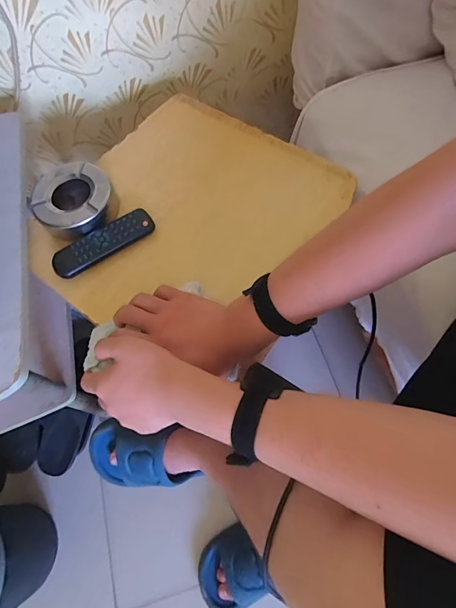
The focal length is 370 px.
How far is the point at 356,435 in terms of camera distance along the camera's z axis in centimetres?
26.4

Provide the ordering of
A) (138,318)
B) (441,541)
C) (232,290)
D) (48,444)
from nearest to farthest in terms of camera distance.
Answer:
1. (441,541)
2. (138,318)
3. (232,290)
4. (48,444)

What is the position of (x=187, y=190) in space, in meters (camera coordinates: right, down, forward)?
(-0.060, -0.170, 0.537)

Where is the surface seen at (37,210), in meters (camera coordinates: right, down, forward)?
(-0.262, -0.131, 0.505)

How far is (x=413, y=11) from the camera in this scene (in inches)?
22.30

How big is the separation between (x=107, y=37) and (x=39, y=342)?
55.3 cm

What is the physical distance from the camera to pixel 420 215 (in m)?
0.263

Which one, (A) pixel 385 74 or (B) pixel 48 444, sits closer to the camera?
(A) pixel 385 74

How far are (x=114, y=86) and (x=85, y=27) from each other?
0.362ft

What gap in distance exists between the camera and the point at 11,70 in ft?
2.032

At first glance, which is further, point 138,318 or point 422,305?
point 422,305

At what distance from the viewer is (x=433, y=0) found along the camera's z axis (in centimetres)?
55.6

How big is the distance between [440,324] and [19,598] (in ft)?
2.929

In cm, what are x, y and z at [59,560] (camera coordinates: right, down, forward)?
(-34.8, 52.9, 81.2)

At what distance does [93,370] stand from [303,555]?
0.274 meters

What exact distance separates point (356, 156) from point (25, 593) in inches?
39.32

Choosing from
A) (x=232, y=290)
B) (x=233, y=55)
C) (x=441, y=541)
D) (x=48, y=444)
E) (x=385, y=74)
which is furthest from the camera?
(x=48, y=444)

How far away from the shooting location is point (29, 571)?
2.515 feet

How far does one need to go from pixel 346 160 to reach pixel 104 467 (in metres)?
0.668

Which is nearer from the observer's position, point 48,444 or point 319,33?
point 319,33

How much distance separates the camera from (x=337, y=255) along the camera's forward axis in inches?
11.94

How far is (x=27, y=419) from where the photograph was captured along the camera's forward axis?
640 millimetres

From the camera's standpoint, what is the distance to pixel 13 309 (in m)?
0.442
